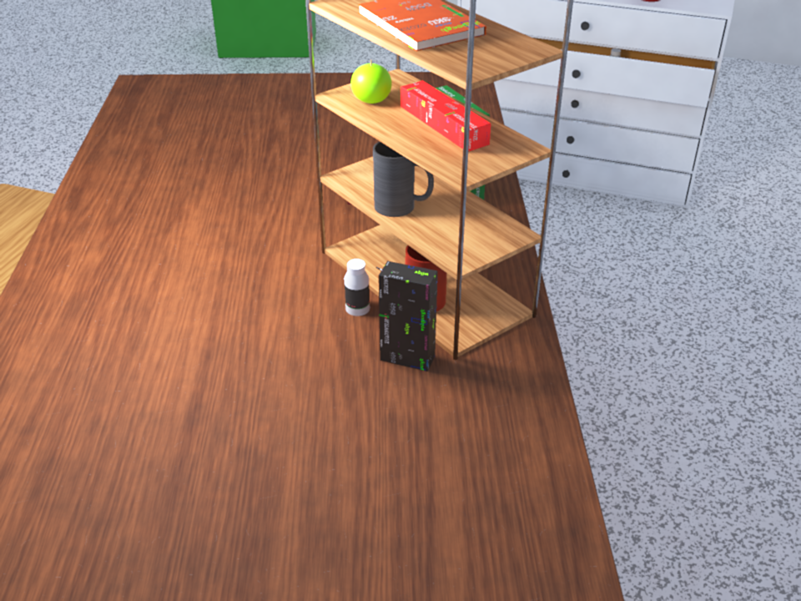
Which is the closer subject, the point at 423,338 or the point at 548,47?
the point at 548,47

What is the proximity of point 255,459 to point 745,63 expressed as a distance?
355.4 centimetres

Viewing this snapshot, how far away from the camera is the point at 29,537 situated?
3.974 ft

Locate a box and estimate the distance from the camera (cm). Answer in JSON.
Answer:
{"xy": [444, 114], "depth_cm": 139.9}

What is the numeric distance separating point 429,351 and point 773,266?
181.1 cm

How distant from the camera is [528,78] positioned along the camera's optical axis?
116.46 inches

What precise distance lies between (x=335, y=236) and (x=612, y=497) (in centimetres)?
92.2

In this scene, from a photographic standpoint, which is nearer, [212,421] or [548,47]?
[548,47]

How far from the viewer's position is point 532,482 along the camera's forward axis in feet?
4.219

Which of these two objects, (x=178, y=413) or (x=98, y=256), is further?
(x=98, y=256)

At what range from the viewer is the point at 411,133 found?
1.431m

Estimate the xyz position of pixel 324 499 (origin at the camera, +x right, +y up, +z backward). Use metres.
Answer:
(-0.107, -0.279, -1.262)

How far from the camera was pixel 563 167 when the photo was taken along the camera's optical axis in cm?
317.9

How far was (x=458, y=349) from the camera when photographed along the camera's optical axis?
1502mm

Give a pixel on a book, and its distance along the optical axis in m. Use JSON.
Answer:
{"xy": [420, 22], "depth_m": 1.339}

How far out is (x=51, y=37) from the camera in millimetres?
4352

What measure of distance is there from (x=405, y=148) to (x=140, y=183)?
798 mm

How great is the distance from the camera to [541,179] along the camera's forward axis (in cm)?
323.6

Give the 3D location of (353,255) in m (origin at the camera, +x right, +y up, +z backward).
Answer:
(-0.090, 0.085, -1.717)
